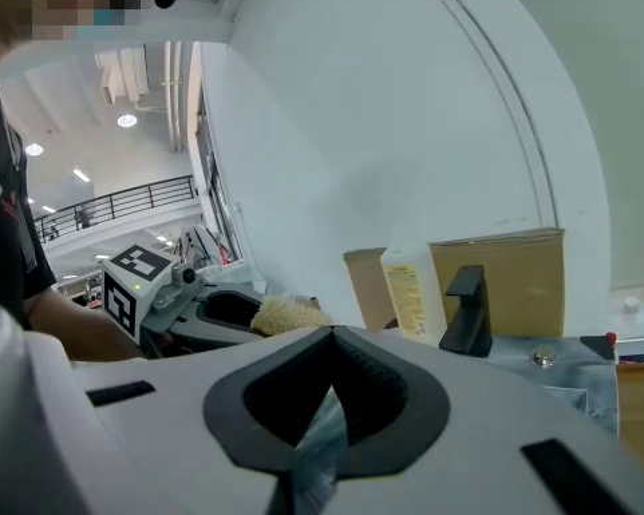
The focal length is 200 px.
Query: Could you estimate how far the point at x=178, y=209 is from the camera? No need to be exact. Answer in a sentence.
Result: From the lens, the point at x=178, y=209 is about 5725 mm away.
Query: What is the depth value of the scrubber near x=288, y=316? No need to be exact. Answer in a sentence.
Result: Relative to the camera, the scrubber near x=288, y=316 sits at a depth of 194 mm.
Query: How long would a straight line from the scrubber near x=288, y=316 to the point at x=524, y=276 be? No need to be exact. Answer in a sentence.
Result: The Euclidean distance from the scrubber near x=288, y=316 to the point at x=524, y=276 measures 420 mm.
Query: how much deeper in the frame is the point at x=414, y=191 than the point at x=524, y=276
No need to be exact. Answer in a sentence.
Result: Subtracting the depth of the point at x=524, y=276 from that of the point at x=414, y=191 gives 170 mm.
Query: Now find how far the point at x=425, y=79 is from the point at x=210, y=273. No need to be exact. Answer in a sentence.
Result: distance from the point at x=210, y=273 to the point at x=425, y=79 is roughly 1363 mm
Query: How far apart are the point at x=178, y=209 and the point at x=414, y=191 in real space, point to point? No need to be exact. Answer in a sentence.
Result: The point at x=178, y=209 and the point at x=414, y=191 are 7308 mm apart.
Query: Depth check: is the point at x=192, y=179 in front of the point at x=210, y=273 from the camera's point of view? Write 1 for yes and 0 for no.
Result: 0
